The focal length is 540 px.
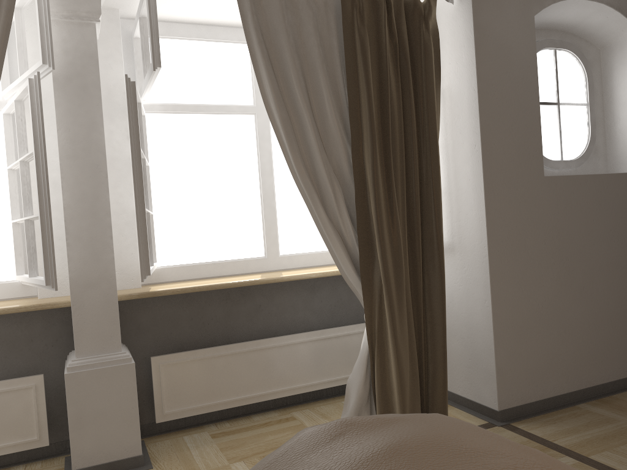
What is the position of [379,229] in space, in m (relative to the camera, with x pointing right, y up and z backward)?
(0.31, 0.03, -2.52)

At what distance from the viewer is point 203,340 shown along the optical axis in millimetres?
3070

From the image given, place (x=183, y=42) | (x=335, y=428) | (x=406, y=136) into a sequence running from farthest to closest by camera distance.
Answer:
1. (x=183, y=42)
2. (x=406, y=136)
3. (x=335, y=428)

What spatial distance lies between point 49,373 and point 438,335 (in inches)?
77.8

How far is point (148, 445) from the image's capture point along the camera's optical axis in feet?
9.20

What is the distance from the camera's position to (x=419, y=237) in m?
2.73

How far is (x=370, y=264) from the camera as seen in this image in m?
2.61

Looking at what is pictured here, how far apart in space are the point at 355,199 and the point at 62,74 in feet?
4.77

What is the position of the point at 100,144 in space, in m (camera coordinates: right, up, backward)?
(-0.99, 0.42, -2.52)

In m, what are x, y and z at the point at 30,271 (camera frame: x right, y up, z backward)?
(-1.31, -0.17, -2.52)

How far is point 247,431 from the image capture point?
290 cm

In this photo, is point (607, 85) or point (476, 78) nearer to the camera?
point (476, 78)

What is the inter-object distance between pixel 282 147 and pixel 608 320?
6.92 feet

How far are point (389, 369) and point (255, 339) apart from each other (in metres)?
0.92

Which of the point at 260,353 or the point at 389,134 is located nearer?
the point at 389,134

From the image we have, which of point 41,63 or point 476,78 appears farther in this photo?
point 476,78

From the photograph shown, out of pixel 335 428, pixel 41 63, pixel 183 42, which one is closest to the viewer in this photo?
pixel 335 428

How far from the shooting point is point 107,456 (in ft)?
8.13

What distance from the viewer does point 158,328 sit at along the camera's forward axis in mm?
2973

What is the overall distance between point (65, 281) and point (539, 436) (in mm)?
2459

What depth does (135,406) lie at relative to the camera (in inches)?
99.6

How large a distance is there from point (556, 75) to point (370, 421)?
10.8ft

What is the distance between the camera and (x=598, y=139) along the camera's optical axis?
3416 millimetres
